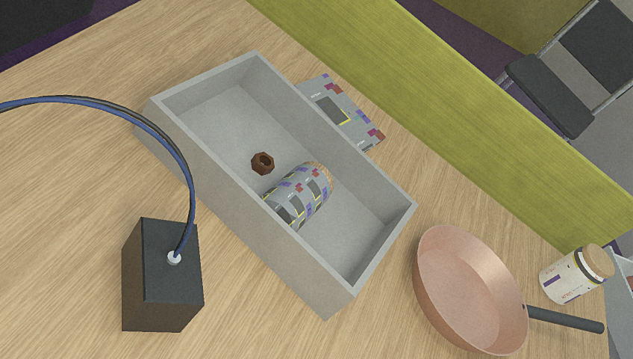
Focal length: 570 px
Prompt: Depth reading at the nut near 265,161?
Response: Around 90.1cm.

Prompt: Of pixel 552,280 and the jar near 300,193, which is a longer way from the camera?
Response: It would be pixel 552,280.

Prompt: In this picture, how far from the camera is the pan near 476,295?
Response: The depth is 99.7cm.

